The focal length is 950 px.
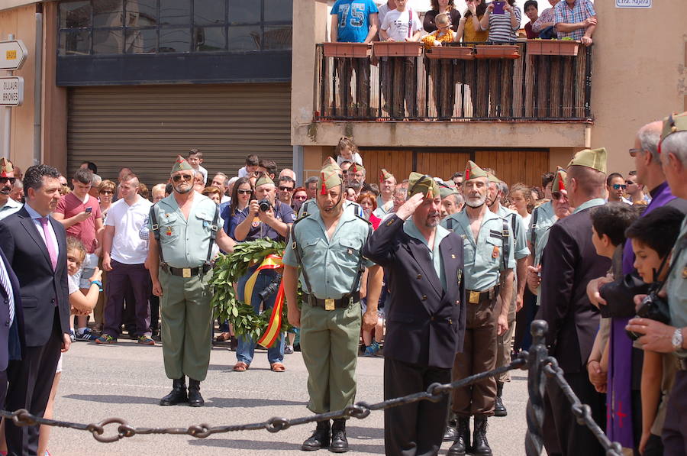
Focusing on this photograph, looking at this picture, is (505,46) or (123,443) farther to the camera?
(505,46)

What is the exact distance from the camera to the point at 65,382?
974 centimetres

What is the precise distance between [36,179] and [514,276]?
387 centimetres

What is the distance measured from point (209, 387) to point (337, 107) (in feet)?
27.0

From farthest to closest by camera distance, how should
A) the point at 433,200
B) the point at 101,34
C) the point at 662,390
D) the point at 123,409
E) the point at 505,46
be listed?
the point at 101,34
the point at 505,46
the point at 123,409
the point at 433,200
the point at 662,390

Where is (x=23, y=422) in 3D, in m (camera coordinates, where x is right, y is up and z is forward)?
(-1.60, -0.97, 4.74)

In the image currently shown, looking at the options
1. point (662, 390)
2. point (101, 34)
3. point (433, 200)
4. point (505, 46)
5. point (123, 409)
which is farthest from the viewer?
point (101, 34)

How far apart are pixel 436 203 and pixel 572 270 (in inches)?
51.3

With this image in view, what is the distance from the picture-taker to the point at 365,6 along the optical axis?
16156mm

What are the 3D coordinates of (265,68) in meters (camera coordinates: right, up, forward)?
(-1.50, 3.06, 18.27)

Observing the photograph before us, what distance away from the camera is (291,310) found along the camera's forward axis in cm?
769

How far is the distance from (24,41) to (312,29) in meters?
7.41

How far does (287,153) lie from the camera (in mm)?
18406

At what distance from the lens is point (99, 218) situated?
42.9 feet

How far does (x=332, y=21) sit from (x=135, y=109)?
5.37 m

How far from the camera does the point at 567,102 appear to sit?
1596 centimetres

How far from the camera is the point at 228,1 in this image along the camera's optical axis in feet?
61.0

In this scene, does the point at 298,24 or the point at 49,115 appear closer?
the point at 298,24

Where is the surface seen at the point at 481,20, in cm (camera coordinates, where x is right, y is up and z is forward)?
(228, 343, 1573)

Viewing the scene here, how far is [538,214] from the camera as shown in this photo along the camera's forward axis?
10398 millimetres

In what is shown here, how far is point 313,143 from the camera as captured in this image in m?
16.9

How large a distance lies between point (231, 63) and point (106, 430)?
37.9 feet
